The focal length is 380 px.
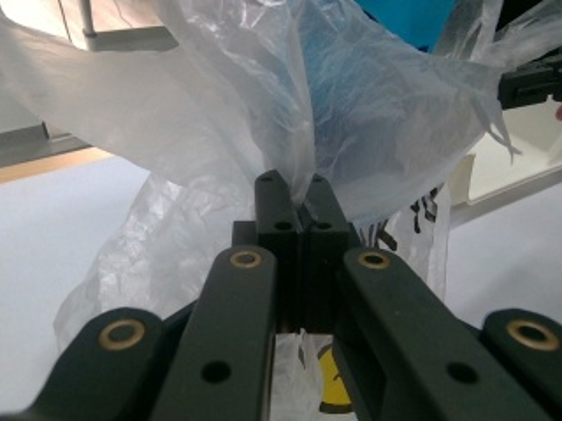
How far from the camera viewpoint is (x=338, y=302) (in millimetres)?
85

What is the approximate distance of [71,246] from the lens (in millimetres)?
353

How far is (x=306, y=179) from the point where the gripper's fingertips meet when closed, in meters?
0.014

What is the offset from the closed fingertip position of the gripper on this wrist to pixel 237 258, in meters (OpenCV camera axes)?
(-0.013, 0.008, -0.032)

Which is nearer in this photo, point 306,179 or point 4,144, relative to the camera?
point 306,179

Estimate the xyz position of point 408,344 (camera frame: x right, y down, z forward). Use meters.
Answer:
(0.019, 0.020, 0.057)

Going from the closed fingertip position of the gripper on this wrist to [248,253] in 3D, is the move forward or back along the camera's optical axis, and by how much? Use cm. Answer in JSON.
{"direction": "back", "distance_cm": 3.2}

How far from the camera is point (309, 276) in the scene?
3.46 inches

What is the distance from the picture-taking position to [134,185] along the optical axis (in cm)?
43.1

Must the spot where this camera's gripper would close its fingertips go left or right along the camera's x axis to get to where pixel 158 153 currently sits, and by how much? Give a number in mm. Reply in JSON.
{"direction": "left", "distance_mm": 57}

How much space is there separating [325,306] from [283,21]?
3.35 inches

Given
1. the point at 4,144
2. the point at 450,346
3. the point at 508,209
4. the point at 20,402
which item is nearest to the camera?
the point at 450,346

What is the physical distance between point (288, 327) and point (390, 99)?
0.088 meters

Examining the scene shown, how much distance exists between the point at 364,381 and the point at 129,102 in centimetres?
13.1

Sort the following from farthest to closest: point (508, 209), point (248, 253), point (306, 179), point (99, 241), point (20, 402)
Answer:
point (508, 209) > point (99, 241) > point (20, 402) > point (306, 179) > point (248, 253)

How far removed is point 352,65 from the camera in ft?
0.434

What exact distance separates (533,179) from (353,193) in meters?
0.454

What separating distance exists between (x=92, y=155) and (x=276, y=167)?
430 mm

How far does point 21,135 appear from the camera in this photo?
153.2cm

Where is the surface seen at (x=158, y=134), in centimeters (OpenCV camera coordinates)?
(-5.1, -3.2, 15.8)

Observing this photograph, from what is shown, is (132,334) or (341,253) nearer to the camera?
(132,334)

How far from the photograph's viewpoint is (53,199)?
1.305 feet

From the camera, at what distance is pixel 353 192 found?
0.146m

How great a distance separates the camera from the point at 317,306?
0.090 m

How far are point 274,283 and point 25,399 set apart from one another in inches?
10.85

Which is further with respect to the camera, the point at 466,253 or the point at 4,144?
the point at 4,144

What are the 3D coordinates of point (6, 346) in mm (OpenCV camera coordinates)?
(-207, 103, 275)
